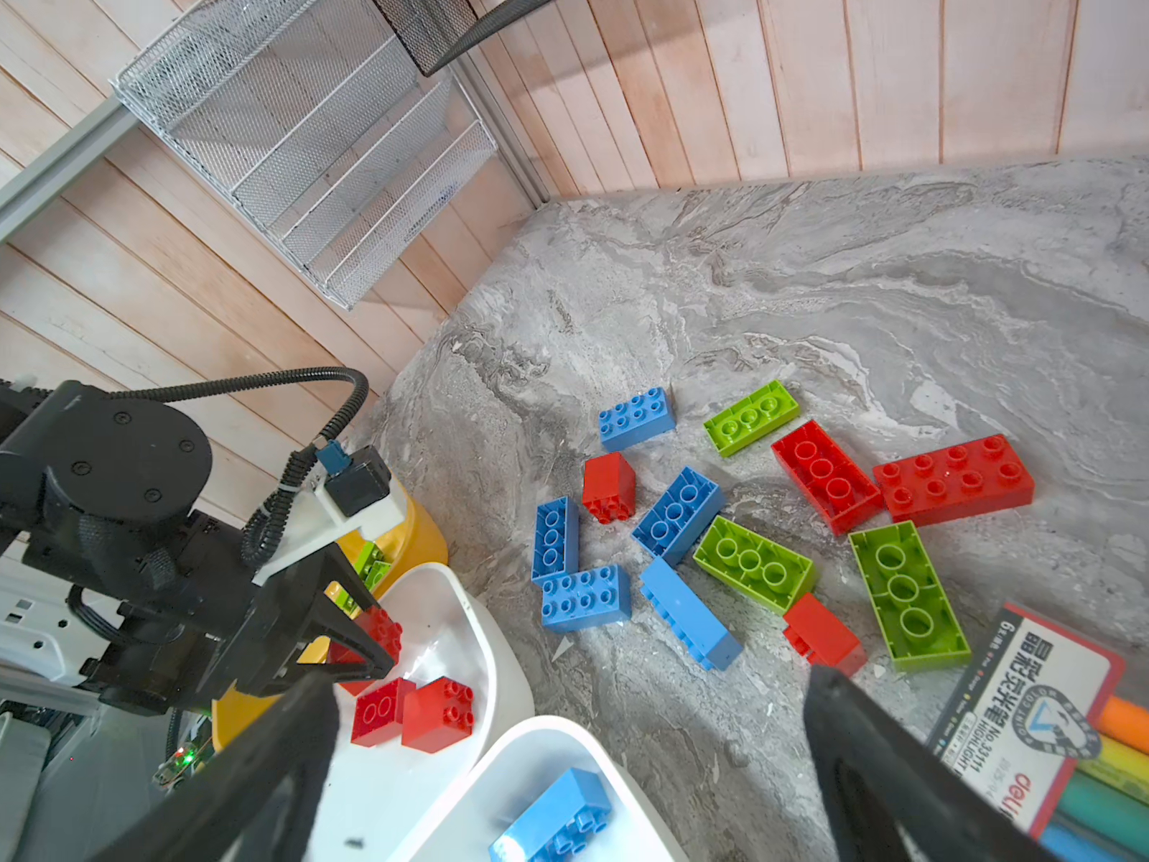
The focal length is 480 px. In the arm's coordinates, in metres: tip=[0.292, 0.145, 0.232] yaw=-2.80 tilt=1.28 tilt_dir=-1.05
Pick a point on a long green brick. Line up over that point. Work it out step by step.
Long green brick: at (768, 408)
Where the gripper would land: (800, 824)
Error right in the picture ≈ 0.055 m, after correcting for the viewing angle (in raw pixels, the point is left of the landing spot)
Error up in the picture ≈ 0.227 m
Picture right, in the arm's axes = (cos(yaw), sin(yaw)) = (cos(-2.80), sin(-2.80)) = (-0.942, -0.335)
Picture up, in the arm's axes = (-sin(yaw), cos(yaw)) = (0.335, -0.942)
Move = error right · picture right + error up · picture up = 0.055 · (-0.942, -0.335) + 0.227 · (0.335, -0.942) = (0.024, -0.232) m
Target = tip + move = (0.292, 0.145) + (0.024, -0.232) = (0.316, -0.087) m
Distance to move = √(0.024² + (-0.232)²) = 0.233 m
Lined up before moving (within 0.02 m)? 0.233 ≥ 0.02, so no
